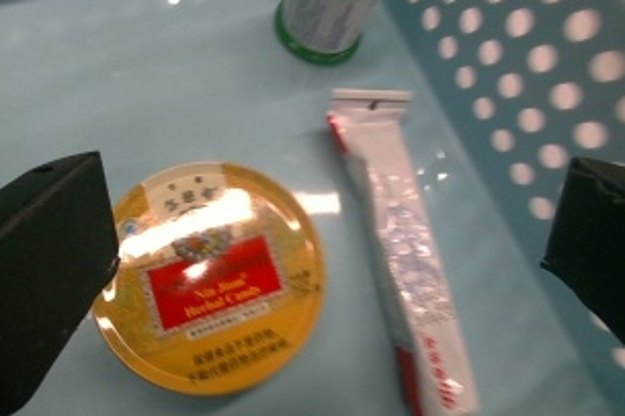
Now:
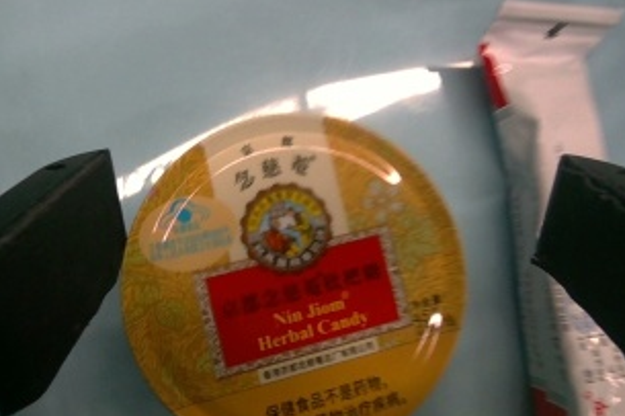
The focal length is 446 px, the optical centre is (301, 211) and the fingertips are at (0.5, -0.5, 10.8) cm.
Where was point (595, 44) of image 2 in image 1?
[403, 113]
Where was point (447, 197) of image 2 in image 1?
[308, 209]
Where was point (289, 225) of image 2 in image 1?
[203, 232]
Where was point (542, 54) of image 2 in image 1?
[369, 121]
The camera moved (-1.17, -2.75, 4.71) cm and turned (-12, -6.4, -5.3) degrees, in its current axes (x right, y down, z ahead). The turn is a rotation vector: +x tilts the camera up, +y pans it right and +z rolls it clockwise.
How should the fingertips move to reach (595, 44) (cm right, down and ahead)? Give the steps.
Match in image 1: (403, 113)
Lens distortion: small
Without the rotation = (403, 113) rotated by (12, 6.4, 5.3) degrees = (481, 17)
Shift in x = 481 - 595 = -114 px
Pixels from centre = 481 - 301 = 180 px
Depth = (focal length · move right - pixels from centre · move ahead) / shift = (446 · (-1.17) - 180 · 4.71) / (-114) = (-521.82 - 847.8) / (-114) = -1369.62 / (-114) = 12.0 cm
Right of the camera = (x - centre x) · depth / focal length = (595 - 301) · 12.0 / 446 = 7.9 cm
Down from the camera = (y - centre y) · depth / focal length = (44 - 211) · 12.0 / 446 = -4.5 cm
Offset = (right, down, depth) - fingertips = (7.9, -4.5, 12.0) - (0.5, -0.5, 10.8) = (7.4, -4.0, 1.2) cm
Between the fingers? no
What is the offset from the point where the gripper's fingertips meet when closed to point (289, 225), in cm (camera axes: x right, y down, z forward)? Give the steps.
Match in image 1: (203, 232)
Lens distortion: small
Without the rotation = (203, 232) rotated by (12, 6.4, 5.3) degrees = (256, 132)
Shift in y = 132 - 225 = -93 px
Pixels from centre = 132 - 211 = -79 px
Depth = (focal length · move down - pixels from centre · move ahead) / shift = (446 · (-2.75) - (-79) · 4.71) / (-93) = (-1226.5 - (-372.09)) / (-93) = -854.41 / (-93) = 9.2 cm
Right of the camera = (x - centre x) · depth / focal length = (289 - 301) · 9.2 / 446 = -0.2 cm
Down from the camera = (y - centre y) · depth / focal length = (225 - 211) · 9.2 / 446 = 0.3 cm
Offset = (right, down, depth) - fingertips = (-0.2, 0.3, 9.2) - (0.5, -0.5, 10.8) = (-0.7, 0.8, -1.6) cm
Between the fingers? yes
